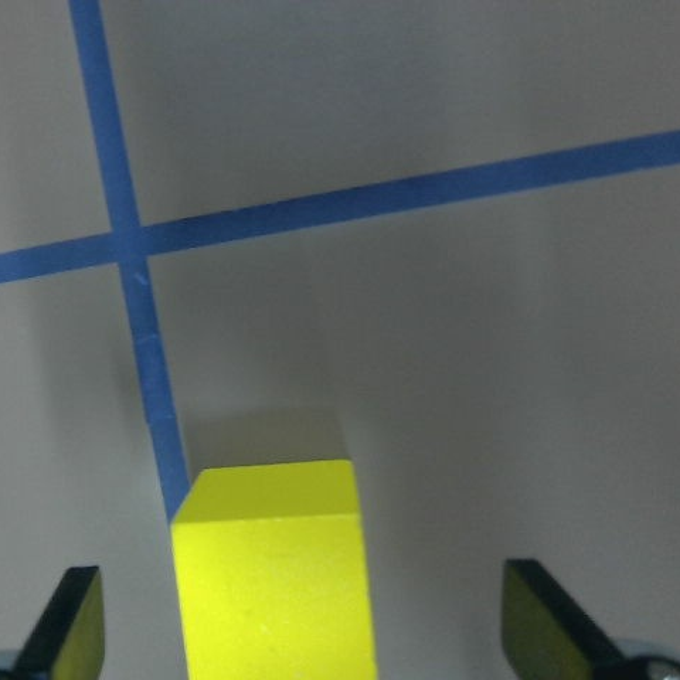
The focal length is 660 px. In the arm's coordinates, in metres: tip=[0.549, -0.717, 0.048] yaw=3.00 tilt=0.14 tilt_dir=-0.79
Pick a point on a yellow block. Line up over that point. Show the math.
Yellow block: pixel (272, 581)
Where the gripper would land: (299, 573)
Error right in the picture ~ -0.007 m
Error up in the picture ~ -0.002 m
Picture right, in the arm's axes = (cos(yaw), sin(yaw)) = (cos(3.00), sin(3.00)) = (-0.990, 0.141)
Picture up, in the arm's axes = (-sin(yaw), cos(yaw)) = (-0.141, -0.990)
Move = error right * picture right + error up * picture up = -0.007 * (-0.990, 0.141) + (-0.002) * (-0.141, -0.990) = (0.007, 0.001) m
New position = tip + move = (0.549, -0.717) + (0.007, 0.001) = (0.556, -0.716) m
Distance to move = sqrt(0.007**2 + 0.001**2) = 0.007 m
Already lined up (within 0.02 m)? 0.007 < 0.02, so yes
